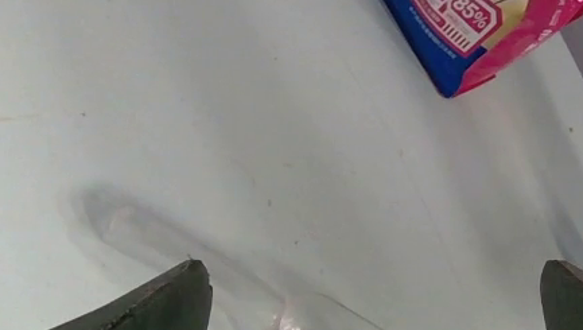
From where the picture was taken, the surface at <560, 109> is about 71.9 cm away.
The surface at <296, 299> appears at a camera distance of 40.5 cm.
Judging by eye, the surface at <349, 99> is 51.5 cm from the camera.
The range from the camera to the surface at <260, 275> is 39.8 cm.
Of the two, the surface at <143, 63> and the surface at <35, 169>, the farther is the surface at <143, 63>.
